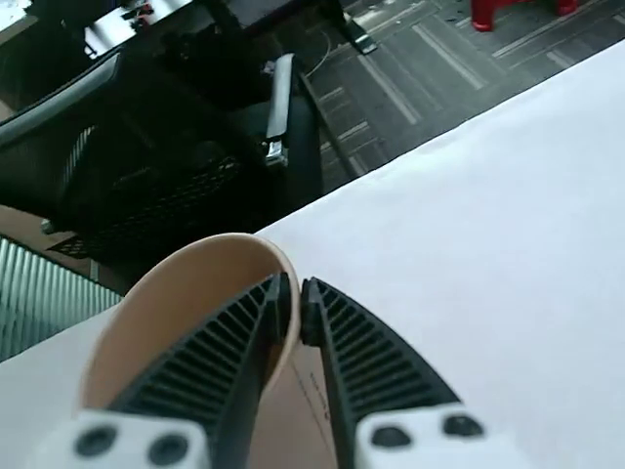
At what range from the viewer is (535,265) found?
0.366 meters

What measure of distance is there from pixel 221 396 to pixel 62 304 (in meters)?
1.097

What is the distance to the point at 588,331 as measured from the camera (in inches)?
12.89

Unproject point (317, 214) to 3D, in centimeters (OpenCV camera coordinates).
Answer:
(1.2, -1.5, 48.7)

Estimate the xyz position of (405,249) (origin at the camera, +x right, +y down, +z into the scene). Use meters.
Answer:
(0.094, 0.020, 0.421)

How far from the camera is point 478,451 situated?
0.072 m

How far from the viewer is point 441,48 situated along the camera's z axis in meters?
1.660

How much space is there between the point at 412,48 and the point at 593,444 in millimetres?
1670

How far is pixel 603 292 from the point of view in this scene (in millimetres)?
337

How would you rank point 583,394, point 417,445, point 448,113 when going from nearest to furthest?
point 417,445 → point 583,394 → point 448,113

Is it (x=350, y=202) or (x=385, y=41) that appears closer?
(x=350, y=202)

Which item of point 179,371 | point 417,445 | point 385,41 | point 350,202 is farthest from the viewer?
point 385,41

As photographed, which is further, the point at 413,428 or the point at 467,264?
the point at 467,264

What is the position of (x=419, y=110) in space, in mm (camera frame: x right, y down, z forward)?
(389, -407, 1542)

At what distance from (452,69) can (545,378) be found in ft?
4.833

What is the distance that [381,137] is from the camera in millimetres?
1541

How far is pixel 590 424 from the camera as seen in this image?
29.9cm

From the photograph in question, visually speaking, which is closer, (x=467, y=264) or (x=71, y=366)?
(x=467, y=264)

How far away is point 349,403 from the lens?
89 mm

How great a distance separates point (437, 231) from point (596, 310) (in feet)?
0.455

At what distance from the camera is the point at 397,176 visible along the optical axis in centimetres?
46.7

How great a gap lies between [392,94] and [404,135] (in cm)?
22.2

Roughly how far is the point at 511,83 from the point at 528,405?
137.2 cm
